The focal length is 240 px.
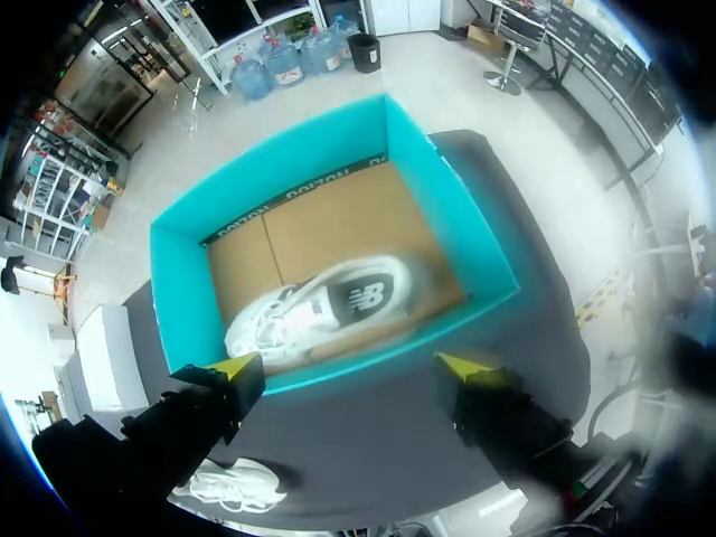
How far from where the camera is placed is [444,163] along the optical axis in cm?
21.2

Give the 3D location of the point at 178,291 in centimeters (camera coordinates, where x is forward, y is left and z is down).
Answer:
(29.4, 26.6, 3.1)

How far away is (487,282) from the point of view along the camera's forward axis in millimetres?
236

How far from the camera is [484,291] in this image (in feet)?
0.821

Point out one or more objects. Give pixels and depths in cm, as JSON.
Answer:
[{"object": "shoebox", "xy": [185, 291], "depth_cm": 31.0}, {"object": "sneaker", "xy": [319, 308], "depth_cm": 25.9}]

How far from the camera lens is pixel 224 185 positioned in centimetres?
29.0

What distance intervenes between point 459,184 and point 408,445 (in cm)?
38.3

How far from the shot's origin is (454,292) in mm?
324

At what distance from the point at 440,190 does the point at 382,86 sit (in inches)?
65.57

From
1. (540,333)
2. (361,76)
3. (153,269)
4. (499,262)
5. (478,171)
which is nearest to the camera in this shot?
(499,262)

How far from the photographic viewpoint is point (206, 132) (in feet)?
5.280

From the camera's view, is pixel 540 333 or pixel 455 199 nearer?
pixel 455 199

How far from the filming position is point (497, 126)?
3.584 ft

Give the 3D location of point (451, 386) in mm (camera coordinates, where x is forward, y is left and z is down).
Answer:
(81, -41, 46)

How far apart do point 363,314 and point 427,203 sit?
0.180m

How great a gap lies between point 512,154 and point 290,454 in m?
1.672

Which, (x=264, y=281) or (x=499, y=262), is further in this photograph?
(x=264, y=281)

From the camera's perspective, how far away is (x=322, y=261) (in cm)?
36.8
